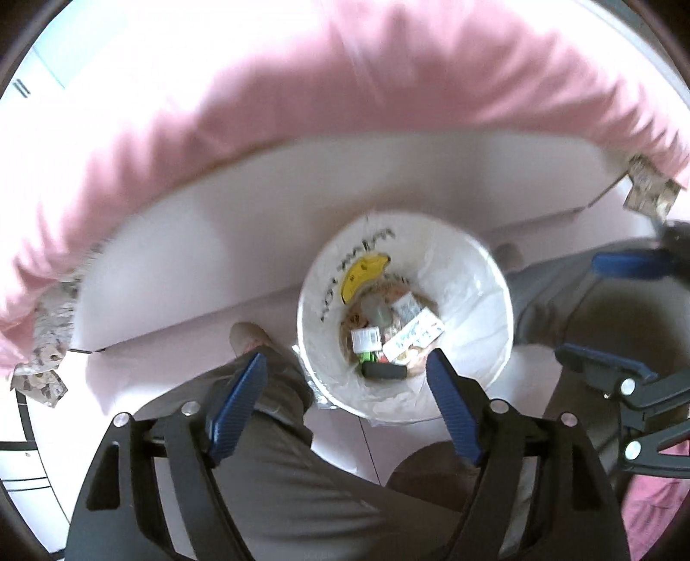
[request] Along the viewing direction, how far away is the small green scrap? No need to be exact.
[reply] About 50 cm.
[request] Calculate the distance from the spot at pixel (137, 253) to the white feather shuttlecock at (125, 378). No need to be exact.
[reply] No white feather shuttlecock in view, so I can't say.
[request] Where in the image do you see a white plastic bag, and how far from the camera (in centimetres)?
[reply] (475, 302), 34 cm
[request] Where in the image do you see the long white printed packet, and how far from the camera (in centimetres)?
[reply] (413, 336), 49 cm
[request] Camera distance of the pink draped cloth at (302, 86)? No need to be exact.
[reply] About 9 cm.
